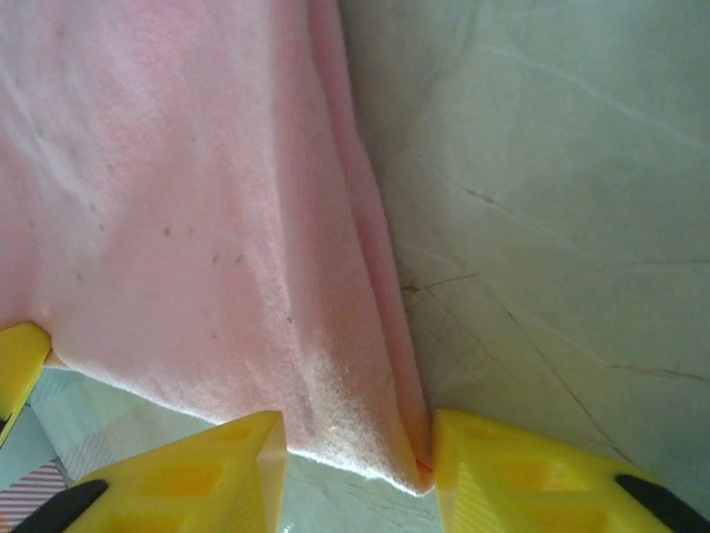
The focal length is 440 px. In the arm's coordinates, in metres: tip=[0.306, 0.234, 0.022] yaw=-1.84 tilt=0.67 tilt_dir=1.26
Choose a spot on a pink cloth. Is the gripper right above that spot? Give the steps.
Pink cloth: at (195, 243)
Spot straight below the gripper: (356, 432)
Gap right in the image ≈ -0.055 m
Gap up in the image ≈ 0.029 m
Image right, in the arm's axes = (cos(yaw), sin(yaw)) = (cos(-1.84), sin(-1.84)) = (-0.266, -0.964)
Image up, in the arm's axes = (-sin(yaw), cos(yaw)) = (0.964, -0.266)
Move = gap right × image right + gap up × image up = -0.055 × (-0.266, -0.964) + 0.029 × (0.964, -0.266) = (0.043, 0.045) m
Target = tip + move = (0.306, 0.234) + (0.043, 0.045) = (0.349, 0.279) m
Length of the move = √(0.043² + 0.045²) = 0.062 m
Lined up (within 0.02 m)? 0.062 ≥ 0.02, so no
